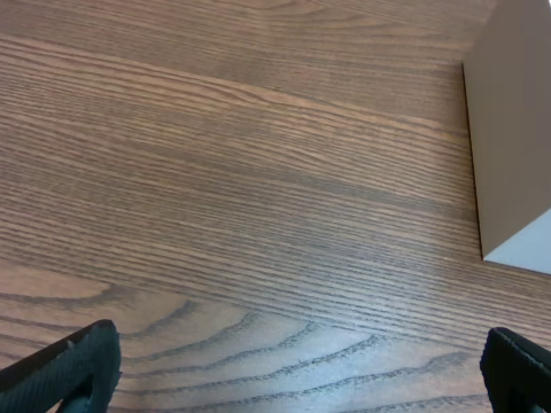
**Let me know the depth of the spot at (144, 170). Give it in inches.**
approximately 9.0in

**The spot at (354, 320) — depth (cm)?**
approximately 18.9cm

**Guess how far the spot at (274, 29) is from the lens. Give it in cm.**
approximately 31.2cm

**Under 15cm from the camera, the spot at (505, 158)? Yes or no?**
no

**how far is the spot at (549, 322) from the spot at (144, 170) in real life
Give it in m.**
approximately 0.248m

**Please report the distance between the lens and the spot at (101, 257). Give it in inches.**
approximately 7.8in

